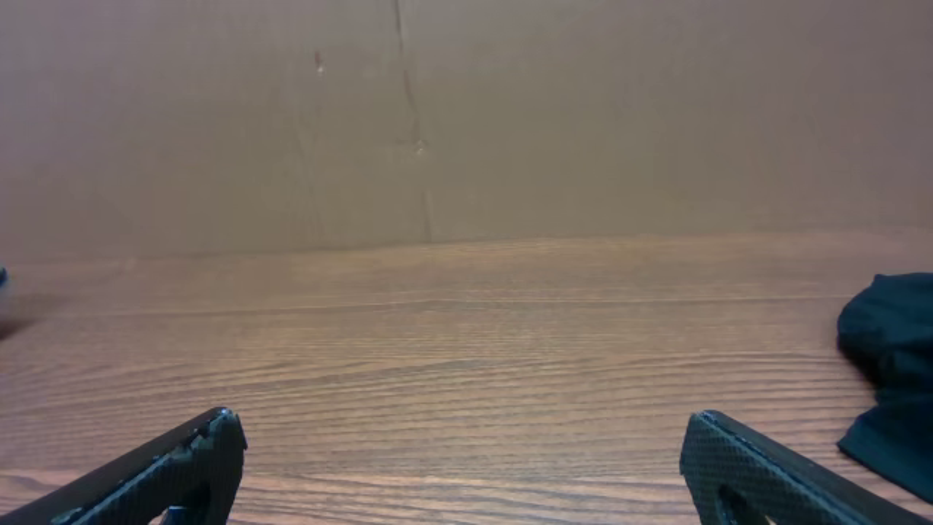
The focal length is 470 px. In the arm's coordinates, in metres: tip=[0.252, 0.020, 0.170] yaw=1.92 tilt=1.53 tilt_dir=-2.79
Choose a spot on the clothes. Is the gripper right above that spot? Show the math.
Clothes: at (891, 375)
Going straight down, the gripper lands: below the picture
Offset right in the picture ≈ 0.276 m
Offset up in the picture ≈ 0.178 m
Picture right, in the arm's axes = (cos(yaw), sin(yaw)) = (cos(1.92), sin(1.92)) = (-0.342, 0.940)
Picture up, in the arm's axes = (-sin(yaw), cos(yaw)) = (-0.940, -0.342)
Move = offset right * picture right + offset up * picture up = 0.276 * (-0.342, 0.940) + 0.178 * (-0.940, -0.342) = (-0.262, 0.199) m
New position = tip + move = (0.252, 0.020) + (-0.262, 0.199) = (-0.010, 0.219) m
Distance to move = sqrt((-0.262)^2 + 0.199^2) = 0.329 m
Lined up (within 0.02 m)? 0.329 >= 0.02, so no
